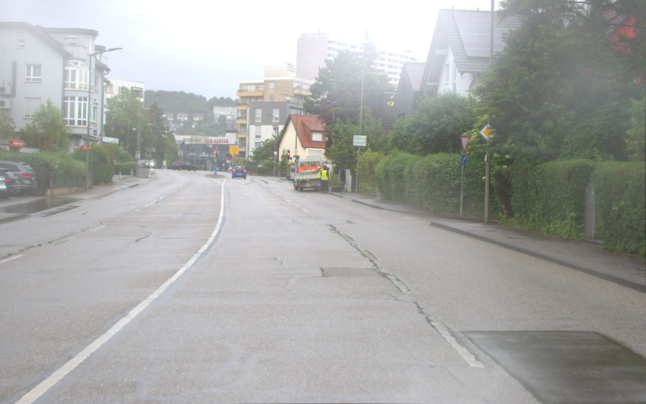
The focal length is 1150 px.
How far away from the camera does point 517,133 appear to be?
1277 inches

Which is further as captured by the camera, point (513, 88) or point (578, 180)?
point (513, 88)

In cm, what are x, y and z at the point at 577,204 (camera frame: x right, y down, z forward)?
(586, 14, 2632)

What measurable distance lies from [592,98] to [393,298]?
17911 millimetres

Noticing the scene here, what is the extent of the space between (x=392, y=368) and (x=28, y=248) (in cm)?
1547

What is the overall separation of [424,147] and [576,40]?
88.8ft

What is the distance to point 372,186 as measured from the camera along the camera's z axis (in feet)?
233

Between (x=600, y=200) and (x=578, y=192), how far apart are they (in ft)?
3.02

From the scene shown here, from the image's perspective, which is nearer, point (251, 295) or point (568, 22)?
point (251, 295)

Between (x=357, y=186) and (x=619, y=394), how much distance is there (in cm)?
6792

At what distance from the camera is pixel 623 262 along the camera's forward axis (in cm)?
2007

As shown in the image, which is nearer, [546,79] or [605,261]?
[605,261]

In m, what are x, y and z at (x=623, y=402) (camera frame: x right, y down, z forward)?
(2.13, 1.43, 8.10)

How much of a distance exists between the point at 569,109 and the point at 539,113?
1.63 metres

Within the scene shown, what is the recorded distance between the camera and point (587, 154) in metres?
27.5

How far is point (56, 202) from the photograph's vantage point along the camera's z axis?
188 feet

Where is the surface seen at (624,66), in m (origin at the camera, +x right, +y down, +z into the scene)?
(7.78, -3.34, 29.49)

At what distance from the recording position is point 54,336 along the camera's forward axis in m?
11.2

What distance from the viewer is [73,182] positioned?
61.6m

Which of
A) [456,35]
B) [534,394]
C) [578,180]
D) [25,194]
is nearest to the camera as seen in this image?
[534,394]

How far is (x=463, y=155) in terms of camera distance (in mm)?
46219

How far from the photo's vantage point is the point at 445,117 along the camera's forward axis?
48.4 metres

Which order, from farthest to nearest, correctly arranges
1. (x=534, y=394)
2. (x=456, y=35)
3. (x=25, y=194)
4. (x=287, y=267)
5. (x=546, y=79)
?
(x=456, y=35) > (x=25, y=194) > (x=546, y=79) > (x=287, y=267) > (x=534, y=394)
